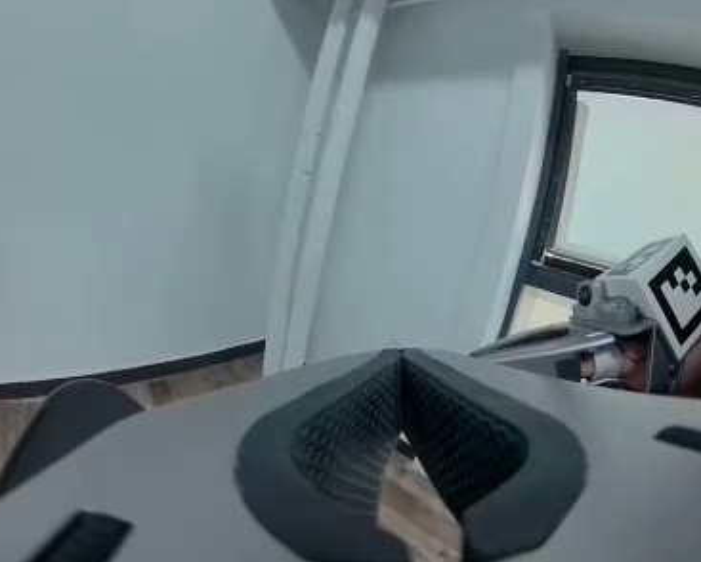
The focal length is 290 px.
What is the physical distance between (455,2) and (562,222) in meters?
1.059

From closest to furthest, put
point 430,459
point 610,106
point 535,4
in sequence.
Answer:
point 430,459 < point 535,4 < point 610,106

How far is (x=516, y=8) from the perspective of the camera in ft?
1.982

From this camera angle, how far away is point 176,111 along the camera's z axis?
97.7 centimetres

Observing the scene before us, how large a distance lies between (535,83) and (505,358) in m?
0.934

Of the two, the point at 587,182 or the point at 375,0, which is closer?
the point at 375,0

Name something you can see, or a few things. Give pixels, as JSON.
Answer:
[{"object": "backrest", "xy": [71, 423]}]

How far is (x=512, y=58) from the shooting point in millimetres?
670

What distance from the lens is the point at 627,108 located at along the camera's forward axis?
2.304ft

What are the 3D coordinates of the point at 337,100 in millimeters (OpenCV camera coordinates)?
(-69, -661, 938)

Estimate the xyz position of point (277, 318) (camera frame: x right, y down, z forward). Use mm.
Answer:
(-331, 174, 1354)

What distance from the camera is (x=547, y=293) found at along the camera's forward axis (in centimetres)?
106.4

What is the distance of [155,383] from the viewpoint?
1345 millimetres

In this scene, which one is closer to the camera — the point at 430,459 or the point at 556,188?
the point at 430,459

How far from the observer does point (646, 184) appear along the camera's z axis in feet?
2.473

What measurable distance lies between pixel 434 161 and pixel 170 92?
3.559 feet

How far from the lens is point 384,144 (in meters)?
1.082

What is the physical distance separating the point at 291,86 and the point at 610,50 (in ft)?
4.724
